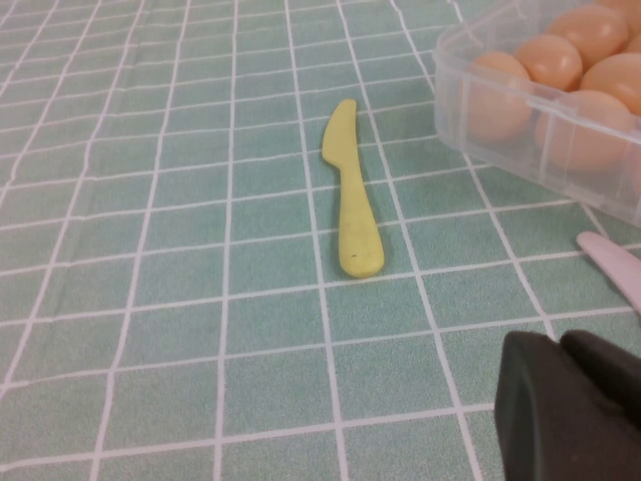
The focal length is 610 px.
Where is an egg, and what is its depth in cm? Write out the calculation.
Location: (551, 59)
Endpoints: (517, 49), (582, 71)
Span in pixels = sqrt((582 - 517)**2 + (71 - 49)**2) = 69 px
Real span ~ 3.9 cm
Depth = focal length * real span / span in pixels = 610 * 3.9 / 69 = 34.5 cm
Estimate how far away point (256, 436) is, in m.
0.248
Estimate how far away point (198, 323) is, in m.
0.299
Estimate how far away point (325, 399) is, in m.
0.258
